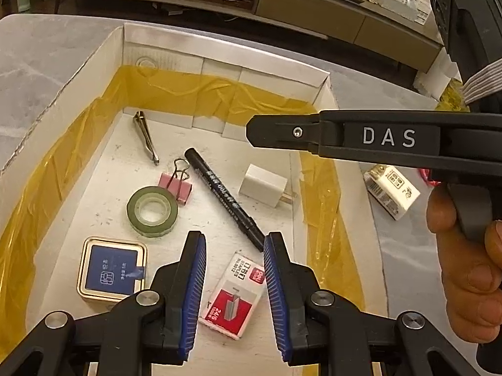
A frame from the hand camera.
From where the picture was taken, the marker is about 287 millimeters away.
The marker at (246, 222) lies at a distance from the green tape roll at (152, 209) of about 89 millimeters.
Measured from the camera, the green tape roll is 273 millimeters away.
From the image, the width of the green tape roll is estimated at 48 millimeters.
